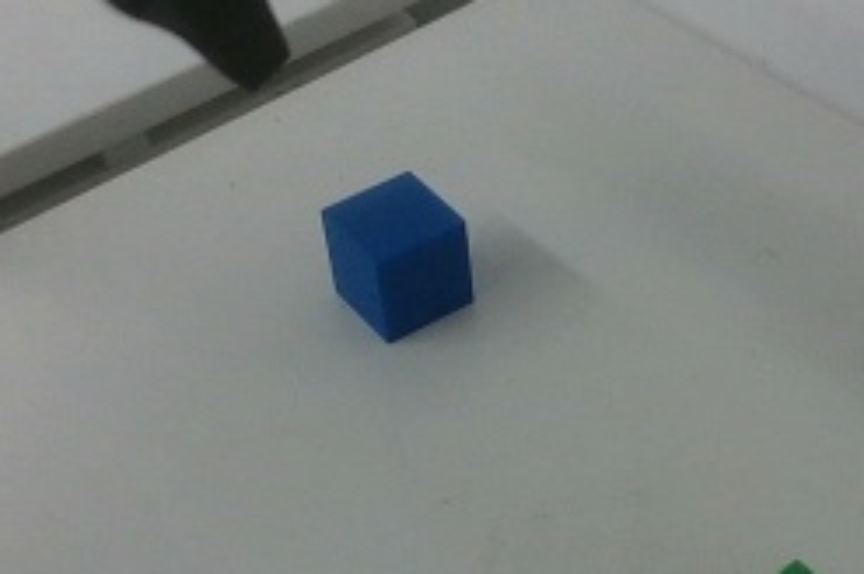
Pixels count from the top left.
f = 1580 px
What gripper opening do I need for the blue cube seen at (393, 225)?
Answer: 6.7 cm
